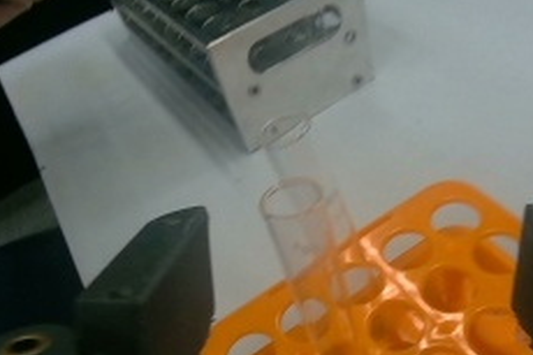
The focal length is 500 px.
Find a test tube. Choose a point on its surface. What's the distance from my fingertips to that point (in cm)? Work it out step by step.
Where the fingertips would meet: pixel (368, 284), depth ≈ 11.2 cm
Test tube: pixel (293, 203), depth ≈ 11.8 cm
Ahead = object depth − fingertip depth = 11.8 − 11.2 = 0.6 cm
Right of the fingertips ≈ -1.7 cm
Down from the fingertips ≈ -1.9 cm
Straight-line distance = √(ahead² + right² + down²) = √(0.6² + (-1.7)² + (-1.9)²) = 2.6 cm
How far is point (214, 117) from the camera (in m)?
0.35
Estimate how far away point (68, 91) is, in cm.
41.5
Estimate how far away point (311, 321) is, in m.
0.14
